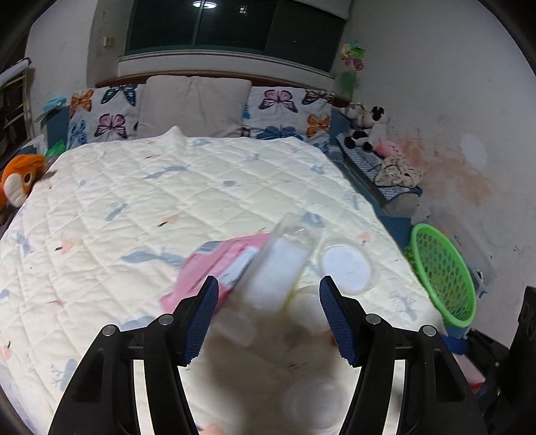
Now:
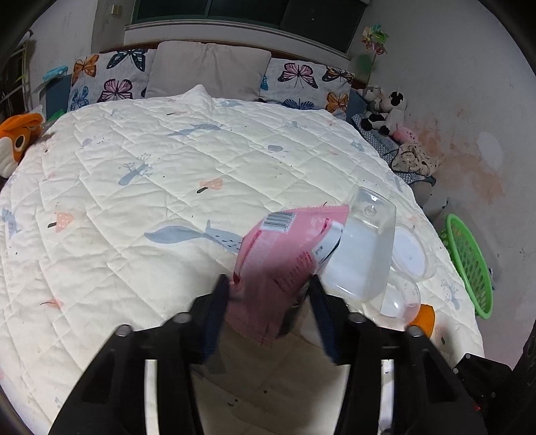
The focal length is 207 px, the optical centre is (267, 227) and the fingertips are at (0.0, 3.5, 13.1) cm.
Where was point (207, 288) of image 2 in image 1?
[157, 293]
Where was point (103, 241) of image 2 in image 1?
[94, 261]
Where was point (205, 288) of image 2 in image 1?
[156, 293]
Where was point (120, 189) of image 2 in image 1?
[106, 223]
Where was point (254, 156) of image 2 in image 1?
[209, 193]
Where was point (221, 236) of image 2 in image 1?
[171, 258]
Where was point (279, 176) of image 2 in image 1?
[225, 209]
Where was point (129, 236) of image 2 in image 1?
[111, 258]
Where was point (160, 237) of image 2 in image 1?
[130, 258]
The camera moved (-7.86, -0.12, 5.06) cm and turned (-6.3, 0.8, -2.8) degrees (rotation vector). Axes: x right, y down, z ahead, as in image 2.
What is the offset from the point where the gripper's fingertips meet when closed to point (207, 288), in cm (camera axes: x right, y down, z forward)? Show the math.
In image 1: (157, 293)
Lens distortion: too large to triangulate
Depth by eye ≈ 14.3 cm
Right of the camera ≈ -4.4 cm
Down from the camera ≈ 4.5 cm
From the fingertips = (right, down, depth) − fingertips = (-4.4, 4.5, 14.3) − (0.0, 3.5, 13.1) = (-4.4, 1.0, 1.2) cm
Would the fingertips close on that exact spot? maybe
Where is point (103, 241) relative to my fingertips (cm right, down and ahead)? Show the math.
In image 1: (94, 261)
Lens distortion: too large to triangulate
Depth by eye ≈ 14.0 cm
Right of the camera ≈ -14.5 cm
Down from the camera ≈ 1.2 cm
From the fingertips = (right, down, depth) − fingertips = (-14.5, 1.2, 14.0) − (0.0, 3.5, 13.1) = (-14.5, -2.3, 0.9) cm
Would the fingertips close on that exact spot? no
